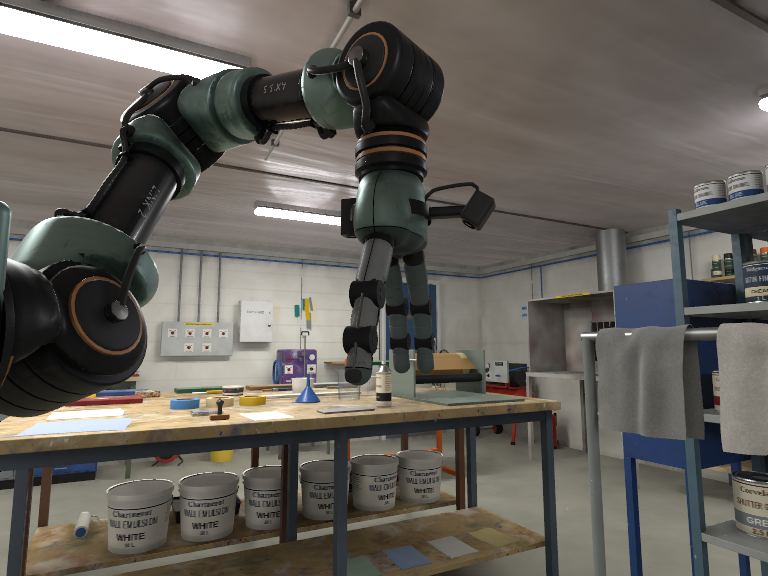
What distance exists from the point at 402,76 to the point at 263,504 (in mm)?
2441

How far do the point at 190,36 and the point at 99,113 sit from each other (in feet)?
3.009

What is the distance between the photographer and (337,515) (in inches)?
69.86

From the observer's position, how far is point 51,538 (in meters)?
2.291

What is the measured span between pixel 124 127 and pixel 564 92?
222.1 cm

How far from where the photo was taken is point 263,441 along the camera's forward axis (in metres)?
1.687

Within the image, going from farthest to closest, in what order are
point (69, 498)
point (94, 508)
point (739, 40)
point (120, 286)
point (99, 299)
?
point (69, 498)
point (94, 508)
point (739, 40)
point (120, 286)
point (99, 299)

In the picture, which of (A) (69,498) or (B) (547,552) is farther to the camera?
(A) (69,498)

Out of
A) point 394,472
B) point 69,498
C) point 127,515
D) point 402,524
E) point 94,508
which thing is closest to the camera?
point 127,515

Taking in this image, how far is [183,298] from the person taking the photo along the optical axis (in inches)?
207.14

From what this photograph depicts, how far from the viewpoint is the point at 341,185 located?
360.0 centimetres

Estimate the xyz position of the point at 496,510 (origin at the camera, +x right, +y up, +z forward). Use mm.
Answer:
(788, -1558, 3427)

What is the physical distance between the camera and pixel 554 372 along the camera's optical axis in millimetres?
5047

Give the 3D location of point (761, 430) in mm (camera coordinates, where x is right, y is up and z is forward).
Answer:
(579, -219, 751)

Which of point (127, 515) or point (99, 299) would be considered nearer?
point (99, 299)

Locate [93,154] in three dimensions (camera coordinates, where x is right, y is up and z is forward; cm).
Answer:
(-179.3, 82.4, 302.0)

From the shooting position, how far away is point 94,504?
3.568 metres

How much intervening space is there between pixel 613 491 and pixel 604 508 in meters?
0.488

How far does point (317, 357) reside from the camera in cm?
588.9

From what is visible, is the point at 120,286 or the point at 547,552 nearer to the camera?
the point at 120,286

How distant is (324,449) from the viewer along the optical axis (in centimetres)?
550.8

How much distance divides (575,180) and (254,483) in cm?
287.6

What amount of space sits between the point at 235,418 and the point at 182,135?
1.372 meters
